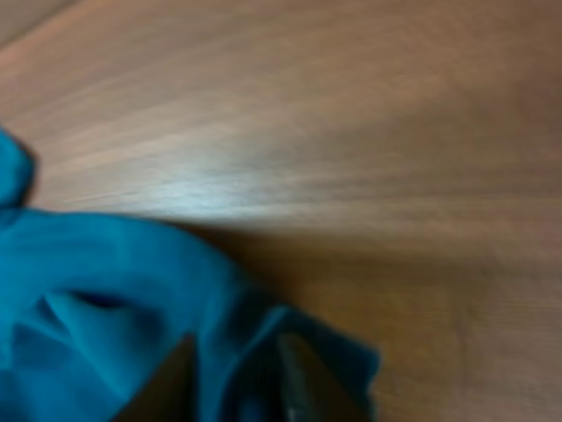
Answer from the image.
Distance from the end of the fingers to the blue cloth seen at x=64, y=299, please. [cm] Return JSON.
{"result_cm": 28.7}
